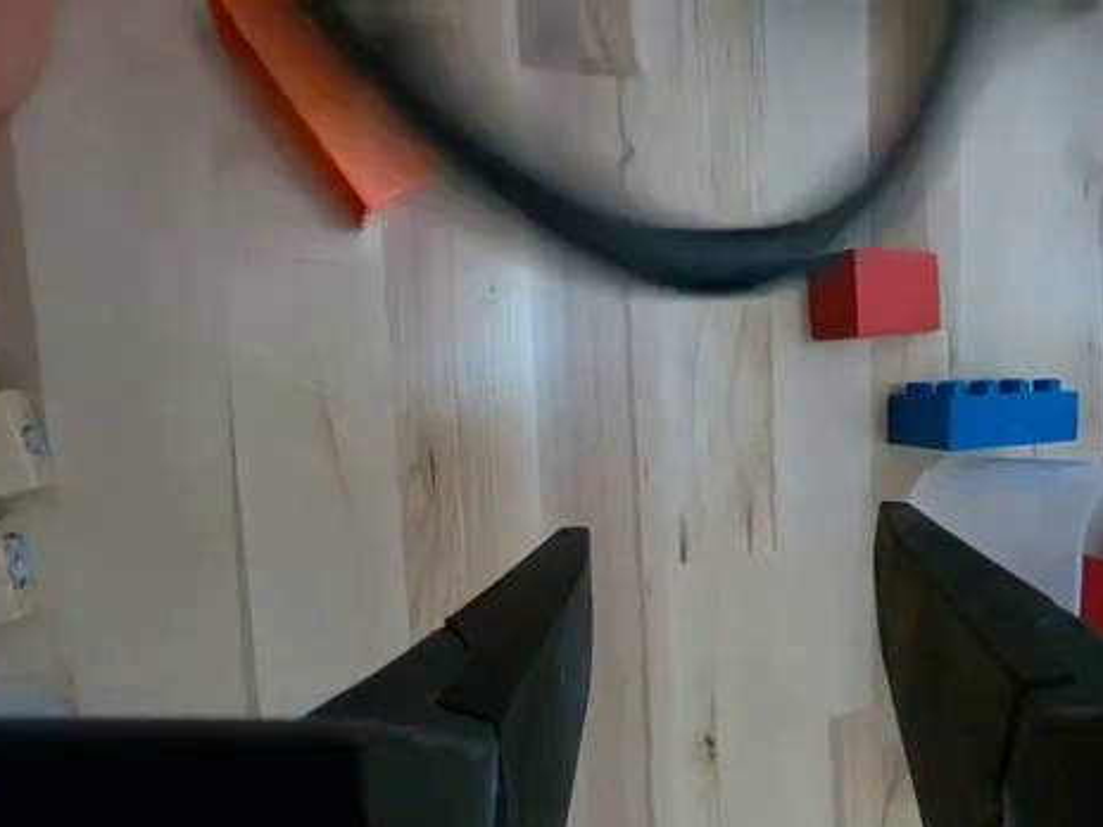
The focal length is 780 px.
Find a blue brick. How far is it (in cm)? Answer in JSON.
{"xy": [982, 414], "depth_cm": 27.5}
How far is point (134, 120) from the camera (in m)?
0.199
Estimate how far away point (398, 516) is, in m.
0.233
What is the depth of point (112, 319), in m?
0.201
